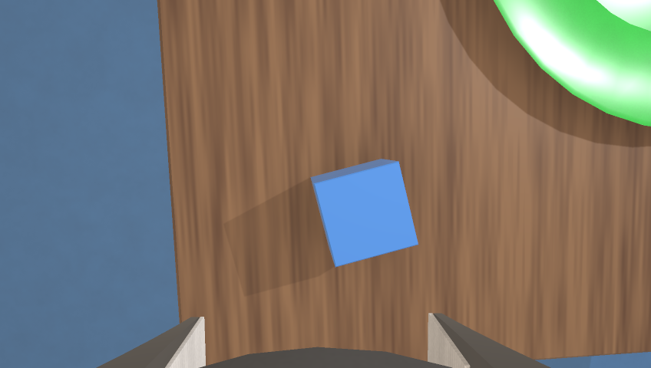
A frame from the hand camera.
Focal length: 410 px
Between the cube at (365, 211) and the surface at (447, 231), the one that lies farther from the camera is the surface at (447, 231).
Looking through the camera, the surface at (272, 169) is about 22.9 centimetres away.
Along the camera's viewing axis, the surface at (92, 168) is 88.1 centimetres out.
The surface at (500, 112) appears at a camera distance of 23.5 centimetres.
The photo places the surface at (619, 365) at a depth of 101.1 centimetres.
Measured from the camera, the closer of the surface at (345, 220) and the surface at (496, 317) is the surface at (345, 220).
From the cube at (365, 211) to the surface at (345, 220) it is 1.0 centimetres.
